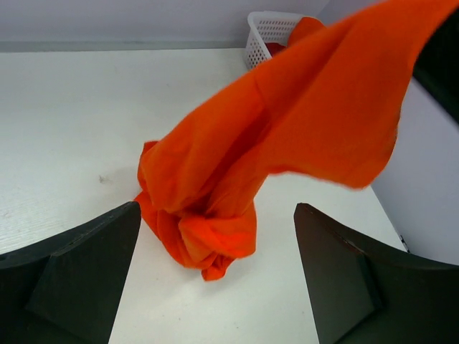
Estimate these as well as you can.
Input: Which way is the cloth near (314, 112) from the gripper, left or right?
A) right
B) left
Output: A) right
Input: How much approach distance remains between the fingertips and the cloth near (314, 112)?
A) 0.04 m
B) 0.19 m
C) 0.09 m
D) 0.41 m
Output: A) 0.04 m
